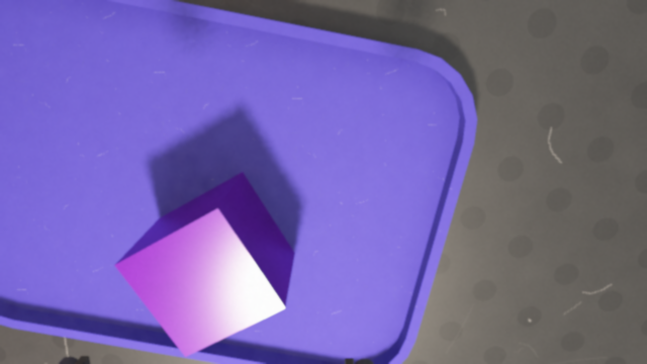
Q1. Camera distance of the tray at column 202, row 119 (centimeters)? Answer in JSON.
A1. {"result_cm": 22.3}

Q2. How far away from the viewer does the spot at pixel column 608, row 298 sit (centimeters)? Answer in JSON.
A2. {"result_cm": 25.1}

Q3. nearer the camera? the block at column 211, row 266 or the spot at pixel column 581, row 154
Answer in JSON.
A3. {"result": "block at column 211, row 266"}

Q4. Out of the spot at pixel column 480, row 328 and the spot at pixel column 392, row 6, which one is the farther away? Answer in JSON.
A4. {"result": "spot at pixel column 480, row 328"}

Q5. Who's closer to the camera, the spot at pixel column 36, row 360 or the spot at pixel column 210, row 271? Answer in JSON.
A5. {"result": "spot at pixel column 210, row 271"}

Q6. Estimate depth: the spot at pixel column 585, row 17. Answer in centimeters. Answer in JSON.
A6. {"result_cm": 20.8}

